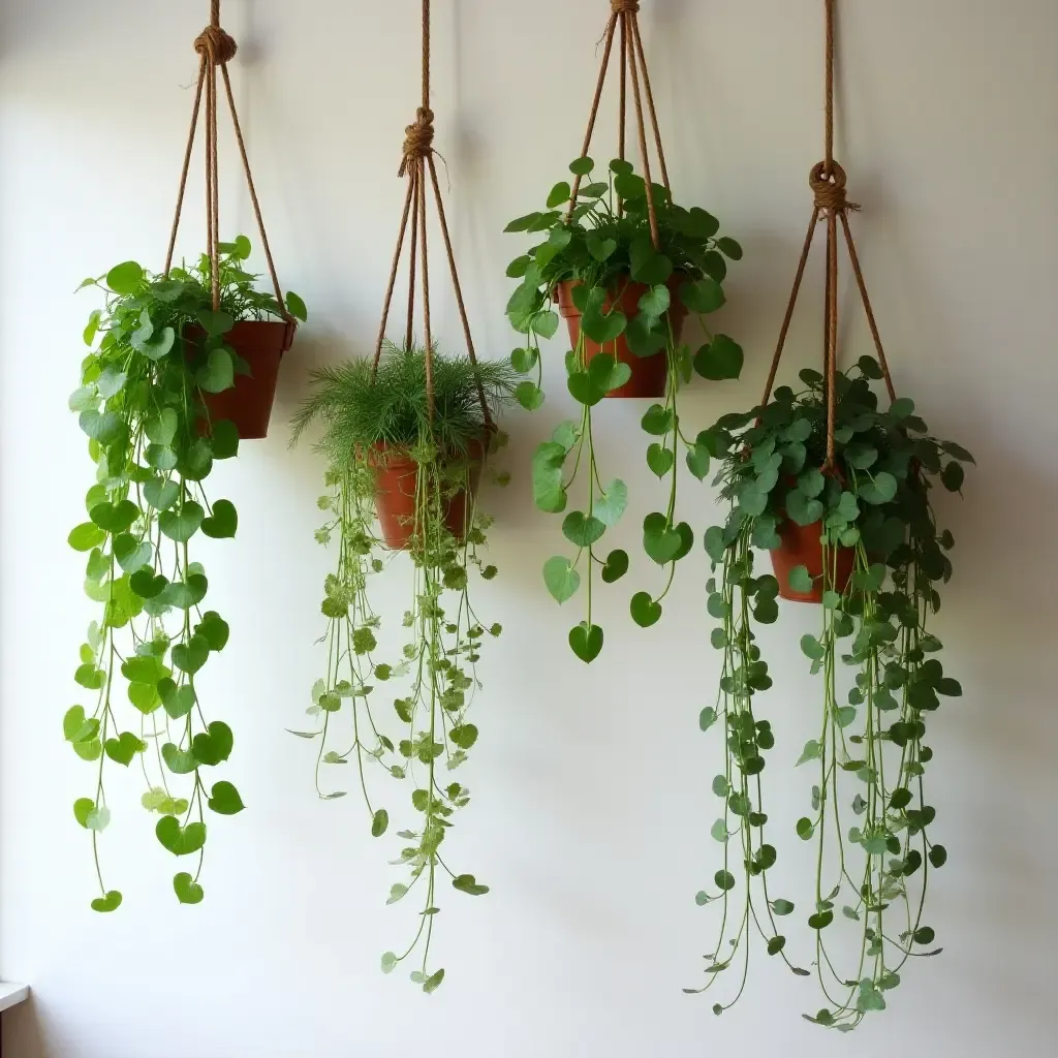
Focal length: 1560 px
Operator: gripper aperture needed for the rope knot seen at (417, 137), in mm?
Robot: ~37 millimetres.
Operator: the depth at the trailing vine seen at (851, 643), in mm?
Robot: ~1826 millimetres.
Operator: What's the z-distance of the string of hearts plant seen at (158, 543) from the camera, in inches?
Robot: ~70.6 inches.
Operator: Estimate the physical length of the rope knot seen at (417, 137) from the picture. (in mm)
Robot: ~87 millimetres.
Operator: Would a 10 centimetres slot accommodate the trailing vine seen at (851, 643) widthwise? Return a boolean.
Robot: False
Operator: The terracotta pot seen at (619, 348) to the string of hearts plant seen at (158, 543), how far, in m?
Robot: ~0.575 metres.
